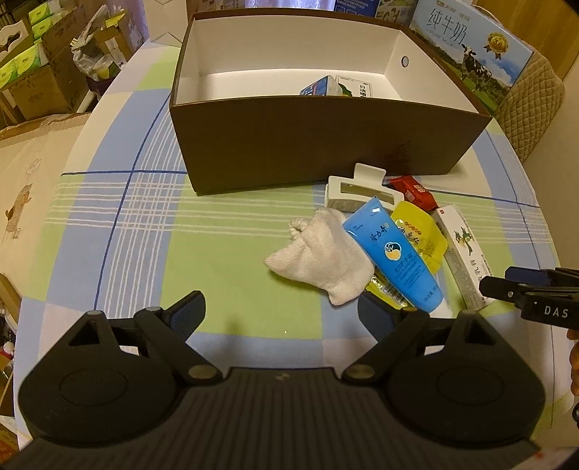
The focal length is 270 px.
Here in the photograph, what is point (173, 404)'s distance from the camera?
48mm

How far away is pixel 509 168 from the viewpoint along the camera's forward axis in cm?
37.4

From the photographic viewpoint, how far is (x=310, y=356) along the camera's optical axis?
0.719 feet

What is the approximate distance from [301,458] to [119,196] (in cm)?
32.0

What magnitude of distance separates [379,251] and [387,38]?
1.265 feet

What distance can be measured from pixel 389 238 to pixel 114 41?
1079 millimetres

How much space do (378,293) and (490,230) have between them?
223mm

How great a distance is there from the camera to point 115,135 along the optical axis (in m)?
0.32

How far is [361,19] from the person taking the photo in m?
0.33

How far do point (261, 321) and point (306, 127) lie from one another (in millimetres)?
175

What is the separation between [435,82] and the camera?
312mm

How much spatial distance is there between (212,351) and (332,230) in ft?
0.48

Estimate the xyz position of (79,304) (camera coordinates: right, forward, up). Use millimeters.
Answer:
(-210, 212, -76)

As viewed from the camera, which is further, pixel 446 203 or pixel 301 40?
pixel 301 40

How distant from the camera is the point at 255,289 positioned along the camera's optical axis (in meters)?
0.24

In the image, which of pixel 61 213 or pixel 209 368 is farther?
pixel 61 213

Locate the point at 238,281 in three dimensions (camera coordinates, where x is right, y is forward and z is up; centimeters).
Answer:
(-4.2, 24.7, -4.7)

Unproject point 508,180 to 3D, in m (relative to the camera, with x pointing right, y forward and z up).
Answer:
(0.412, 0.359, 0.092)

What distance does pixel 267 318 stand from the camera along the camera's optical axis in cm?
23.3

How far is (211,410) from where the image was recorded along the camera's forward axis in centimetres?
4.7

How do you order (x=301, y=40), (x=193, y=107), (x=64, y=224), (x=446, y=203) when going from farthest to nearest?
(x=301, y=40)
(x=446, y=203)
(x=64, y=224)
(x=193, y=107)

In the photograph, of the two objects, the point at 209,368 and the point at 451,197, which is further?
the point at 451,197

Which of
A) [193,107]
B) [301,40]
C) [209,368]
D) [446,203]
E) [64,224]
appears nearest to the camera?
[209,368]
